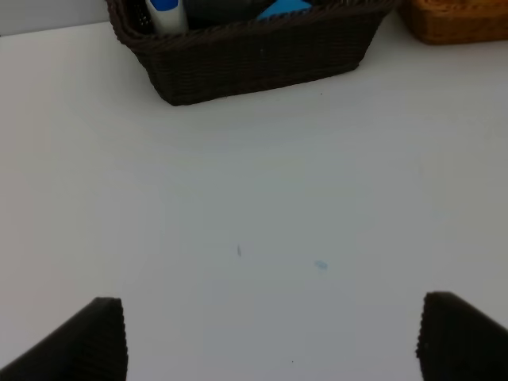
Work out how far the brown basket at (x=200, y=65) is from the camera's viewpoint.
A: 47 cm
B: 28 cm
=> A: 47 cm
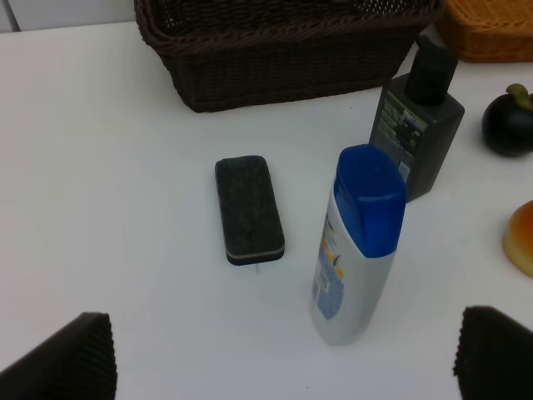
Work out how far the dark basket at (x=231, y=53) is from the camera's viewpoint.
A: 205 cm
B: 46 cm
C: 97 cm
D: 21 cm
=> B: 46 cm
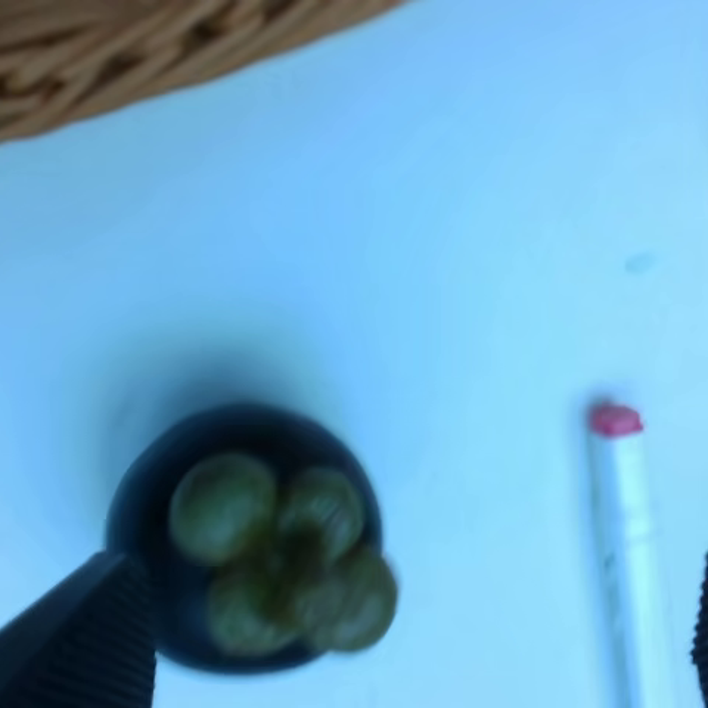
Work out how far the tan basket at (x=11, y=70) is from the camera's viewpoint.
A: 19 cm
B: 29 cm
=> A: 19 cm
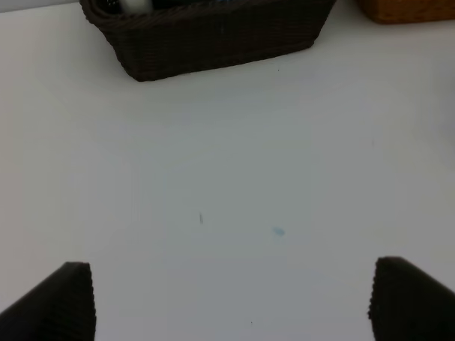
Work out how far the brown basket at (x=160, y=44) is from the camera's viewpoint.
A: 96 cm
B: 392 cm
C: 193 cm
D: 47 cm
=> D: 47 cm
